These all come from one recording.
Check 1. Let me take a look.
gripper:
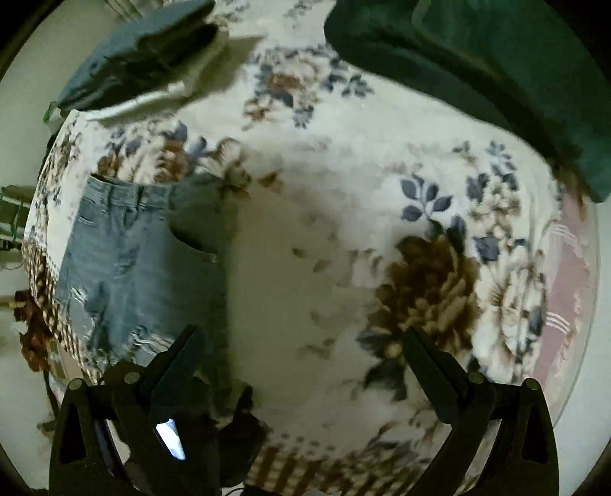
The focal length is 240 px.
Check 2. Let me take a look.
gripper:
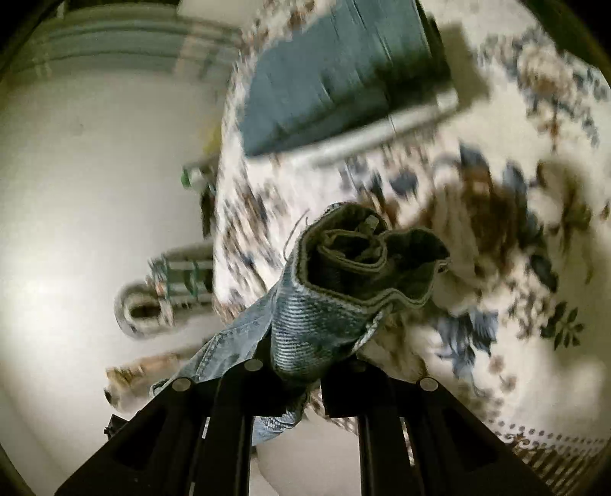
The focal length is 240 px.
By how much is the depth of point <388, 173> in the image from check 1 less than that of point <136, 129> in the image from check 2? 123.2 centimeters.
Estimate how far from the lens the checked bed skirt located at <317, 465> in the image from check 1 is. Approximately 23.7 centimeters.
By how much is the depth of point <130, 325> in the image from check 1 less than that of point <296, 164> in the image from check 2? 28.7 centimeters.
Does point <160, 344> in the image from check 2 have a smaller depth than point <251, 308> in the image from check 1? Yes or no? No.
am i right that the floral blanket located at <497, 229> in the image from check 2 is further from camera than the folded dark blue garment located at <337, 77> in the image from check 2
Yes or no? Yes.
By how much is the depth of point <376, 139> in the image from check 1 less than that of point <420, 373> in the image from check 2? 7.4 centimeters.
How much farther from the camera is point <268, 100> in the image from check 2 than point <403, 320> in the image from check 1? 5.2 centimeters.
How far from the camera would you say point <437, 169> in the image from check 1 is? Approximately 24.1 centimeters.
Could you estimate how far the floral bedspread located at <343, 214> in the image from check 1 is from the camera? Approximately 25.7 centimeters.
